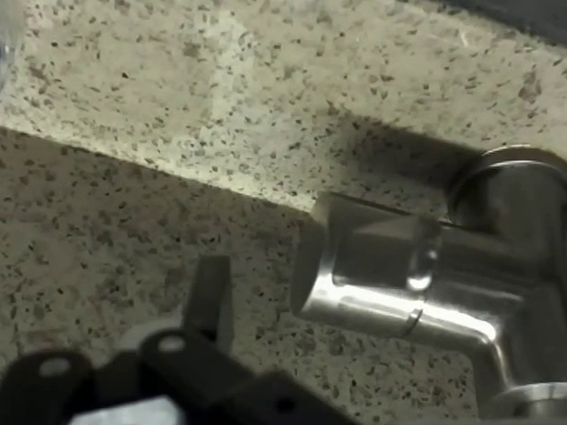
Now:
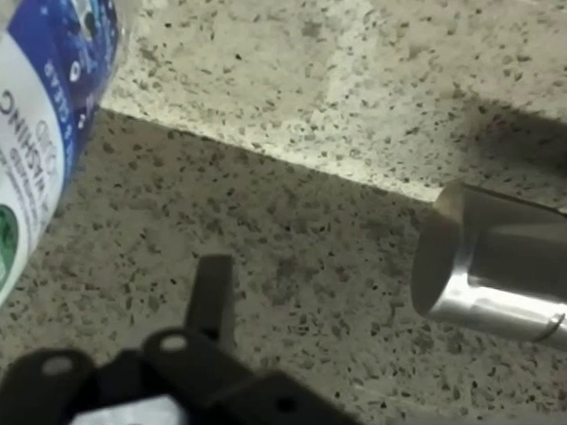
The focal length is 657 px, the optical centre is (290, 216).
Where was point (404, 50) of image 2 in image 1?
[279, 70]
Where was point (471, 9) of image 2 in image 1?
[335, 32]
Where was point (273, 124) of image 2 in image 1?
[164, 140]
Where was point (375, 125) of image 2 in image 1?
[260, 141]
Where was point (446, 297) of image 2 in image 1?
[314, 297]
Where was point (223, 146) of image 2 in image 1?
[117, 161]
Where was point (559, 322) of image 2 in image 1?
[418, 317]
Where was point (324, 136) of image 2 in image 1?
[213, 151]
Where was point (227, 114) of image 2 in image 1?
[119, 130]
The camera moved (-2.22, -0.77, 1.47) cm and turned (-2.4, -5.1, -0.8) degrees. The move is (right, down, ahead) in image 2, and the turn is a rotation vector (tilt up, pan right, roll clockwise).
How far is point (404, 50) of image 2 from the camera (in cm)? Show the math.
Match in image 1: (279, 70)
Lens distortion: small
Without the rotation = (279, 70) rotated by (2.4, 5.1, 0.8) degrees = (340, 41)
Shift in x = 340 - 404 = -64 px
Pixels from centre = 340 - 290 = 50 px
Depth = (focal length · move right - pixels from centre · move ahead) / shift = (657 · (-2.22) - 50 · 1.47) / (-64) = (-1458.54 - 73.5) / (-64) = -1532.04 / (-64) = 23.9 cm
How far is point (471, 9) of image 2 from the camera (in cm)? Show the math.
Match in image 1: (335, 32)
Lens distortion: small
Without the rotation = (335, 32) rotated by (2.4, 5.1, 0.8) degrees = (398, 1)
Shift in x = 398 - 471 = -73 px
Pixels from centre = 398 - 290 = 108 px
Depth = (focal length · move right - pixels from centre · move ahead) / shift = (657 · (-2.22) - 108 · 1.47) / (-73) = (-1458.54 - 158.76) / (-73) = -1617.3 / (-73) = 22.2 cm
